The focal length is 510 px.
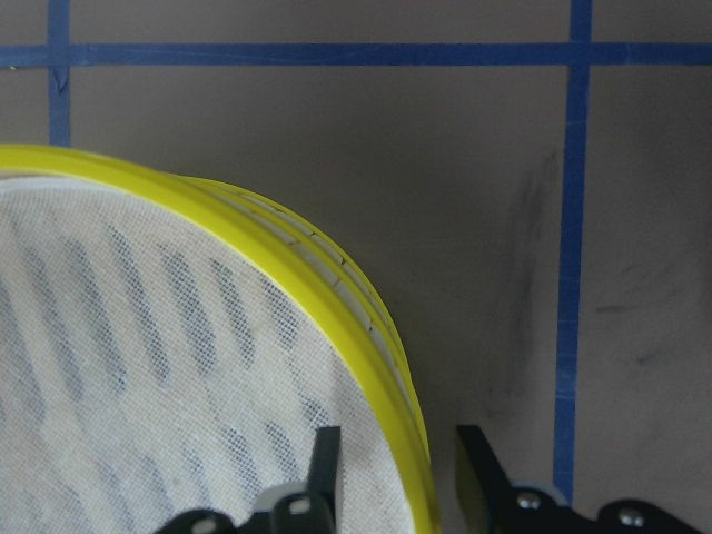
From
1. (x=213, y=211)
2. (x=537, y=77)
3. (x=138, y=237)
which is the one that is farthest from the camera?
(x=537, y=77)

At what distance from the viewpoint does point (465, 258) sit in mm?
242

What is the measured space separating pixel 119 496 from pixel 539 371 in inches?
7.19

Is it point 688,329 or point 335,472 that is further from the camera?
point 688,329

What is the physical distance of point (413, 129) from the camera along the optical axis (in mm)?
238

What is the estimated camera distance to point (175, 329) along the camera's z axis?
158 millimetres

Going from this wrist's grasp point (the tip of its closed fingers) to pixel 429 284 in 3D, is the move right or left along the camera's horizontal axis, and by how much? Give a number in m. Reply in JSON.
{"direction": "right", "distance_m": 0.021}

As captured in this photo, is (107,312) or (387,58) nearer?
(107,312)

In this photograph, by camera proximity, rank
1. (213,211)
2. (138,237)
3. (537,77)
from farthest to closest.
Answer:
(537,77)
(138,237)
(213,211)

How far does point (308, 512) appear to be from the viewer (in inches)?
4.30

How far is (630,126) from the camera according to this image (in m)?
0.24

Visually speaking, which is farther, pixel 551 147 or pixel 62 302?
pixel 551 147

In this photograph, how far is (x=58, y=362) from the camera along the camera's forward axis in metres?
0.16

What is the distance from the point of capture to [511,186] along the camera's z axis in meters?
0.24

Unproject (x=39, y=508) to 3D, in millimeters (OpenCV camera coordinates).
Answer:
(-103, 78, 163)

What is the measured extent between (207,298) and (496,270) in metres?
0.14

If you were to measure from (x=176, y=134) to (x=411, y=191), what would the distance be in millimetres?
113

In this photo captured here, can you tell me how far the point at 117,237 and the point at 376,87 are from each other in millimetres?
136

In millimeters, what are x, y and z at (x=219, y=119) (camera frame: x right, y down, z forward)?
(-67, -67, 239)

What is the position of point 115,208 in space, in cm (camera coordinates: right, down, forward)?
(-7.5, -1.7, 15.5)

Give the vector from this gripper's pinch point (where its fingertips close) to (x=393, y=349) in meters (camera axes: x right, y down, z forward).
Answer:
(-0.001, -0.033, 0.003)

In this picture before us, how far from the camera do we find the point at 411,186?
0.787 ft

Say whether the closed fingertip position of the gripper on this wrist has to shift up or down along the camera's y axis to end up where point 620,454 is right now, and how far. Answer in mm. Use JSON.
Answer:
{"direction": "down", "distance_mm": 32}

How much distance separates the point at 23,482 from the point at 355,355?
0.12 meters

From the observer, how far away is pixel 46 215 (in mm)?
155

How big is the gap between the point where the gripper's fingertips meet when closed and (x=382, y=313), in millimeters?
71

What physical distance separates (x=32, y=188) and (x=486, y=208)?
0.18 meters
